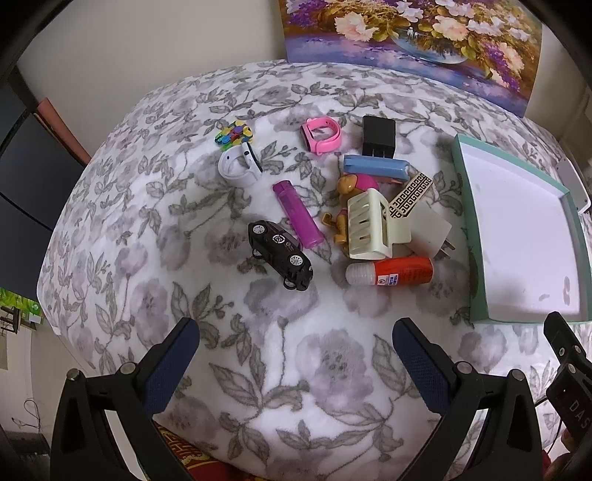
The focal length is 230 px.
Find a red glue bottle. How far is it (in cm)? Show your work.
Position in the image: (390, 271)
Endpoints: (388, 258), (390, 286)
Size in the image = sqrt((390 - 388)**2 + (286 - 258)**2) = 28 px
Real size ~ 2.3 cm
Depth = focal length * real size / size in the image = 230 * 2.3 / 28 = 18.9 cm
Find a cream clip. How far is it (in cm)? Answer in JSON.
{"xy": [369, 225], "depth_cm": 16.2}
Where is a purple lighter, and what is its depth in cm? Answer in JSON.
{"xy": [297, 214], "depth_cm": 21.8}
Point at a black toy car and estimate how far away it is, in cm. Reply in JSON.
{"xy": [279, 254], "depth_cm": 18.4}
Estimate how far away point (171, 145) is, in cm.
31.7
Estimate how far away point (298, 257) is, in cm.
17.9
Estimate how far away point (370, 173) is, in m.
0.205
